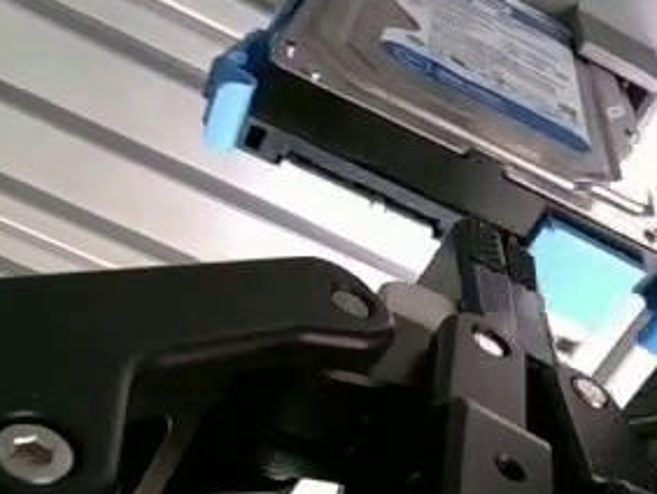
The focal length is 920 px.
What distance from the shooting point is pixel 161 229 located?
40.4 cm

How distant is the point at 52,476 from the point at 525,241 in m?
0.152

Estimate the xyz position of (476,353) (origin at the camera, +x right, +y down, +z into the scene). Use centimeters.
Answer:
(1.9, 1.4, 11.9)

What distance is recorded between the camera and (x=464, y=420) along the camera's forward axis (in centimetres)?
9.5

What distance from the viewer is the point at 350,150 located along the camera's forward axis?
204 millimetres

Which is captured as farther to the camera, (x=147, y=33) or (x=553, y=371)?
(x=147, y=33)

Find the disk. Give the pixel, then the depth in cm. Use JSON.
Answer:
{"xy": [460, 50], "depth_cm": 25.0}

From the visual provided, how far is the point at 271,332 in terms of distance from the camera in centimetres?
10.4

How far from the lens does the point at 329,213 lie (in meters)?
0.389

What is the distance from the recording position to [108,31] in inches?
14.43

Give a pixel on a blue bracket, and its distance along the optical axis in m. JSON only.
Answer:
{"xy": [231, 106], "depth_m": 0.193}

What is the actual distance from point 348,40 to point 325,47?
1.1cm

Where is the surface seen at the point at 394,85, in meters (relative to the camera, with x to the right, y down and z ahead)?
(0.015, -0.036, 0.211)

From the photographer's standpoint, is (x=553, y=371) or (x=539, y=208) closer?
(x=553, y=371)

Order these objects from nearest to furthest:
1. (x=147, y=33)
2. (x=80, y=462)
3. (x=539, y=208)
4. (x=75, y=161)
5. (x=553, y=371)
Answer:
(x=80, y=462)
(x=553, y=371)
(x=539, y=208)
(x=147, y=33)
(x=75, y=161)

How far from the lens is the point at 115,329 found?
9.1cm

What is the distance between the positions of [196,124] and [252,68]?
0.181 metres

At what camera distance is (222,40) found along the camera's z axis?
1.185 feet
